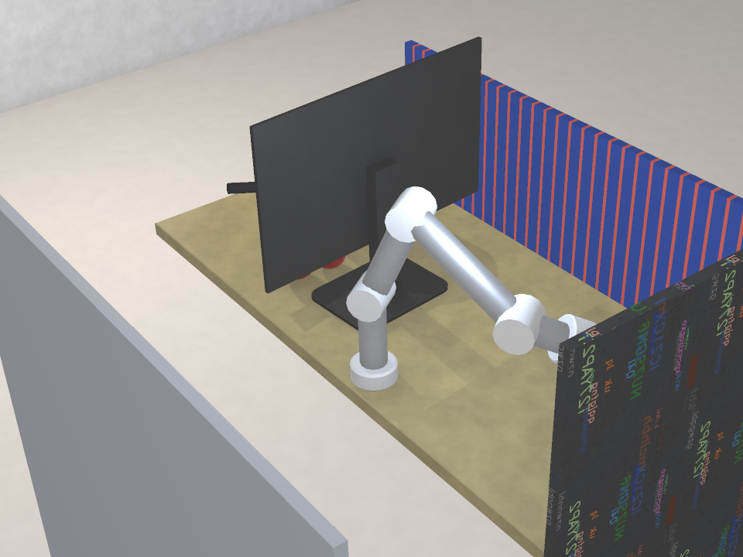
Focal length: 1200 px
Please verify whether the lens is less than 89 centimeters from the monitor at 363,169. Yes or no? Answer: No
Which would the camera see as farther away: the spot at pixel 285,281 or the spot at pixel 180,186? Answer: Comparing the spot at pixel 180,186 and the spot at pixel 285,281, the more distant object is the spot at pixel 180,186.
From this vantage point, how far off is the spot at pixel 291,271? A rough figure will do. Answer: The depth of the spot at pixel 291,271 is 206 centimeters.
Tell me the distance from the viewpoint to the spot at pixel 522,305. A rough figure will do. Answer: In this image, the depth of the spot at pixel 522,305 is roughly 171 centimeters.
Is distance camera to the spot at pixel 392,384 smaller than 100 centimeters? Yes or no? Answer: No
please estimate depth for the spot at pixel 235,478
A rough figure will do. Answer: The depth of the spot at pixel 235,478 is 153 centimeters.
